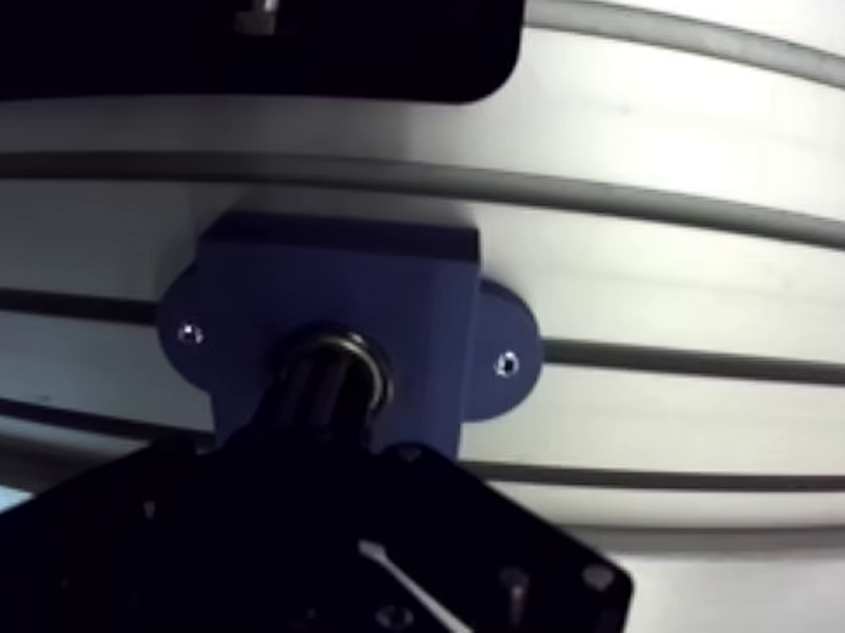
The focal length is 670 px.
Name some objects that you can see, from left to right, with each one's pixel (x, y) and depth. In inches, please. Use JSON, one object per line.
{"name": "metal bolt", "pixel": [189, 333], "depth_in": 7.7}
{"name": "blue mounting block", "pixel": [459, 346], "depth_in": 6.9}
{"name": "metal bolt", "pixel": [507, 363], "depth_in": 7.8}
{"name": "metal bolt", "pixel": [516, 581], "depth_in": 3.8}
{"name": "metal bolt", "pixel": [600, 578], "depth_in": 3.8}

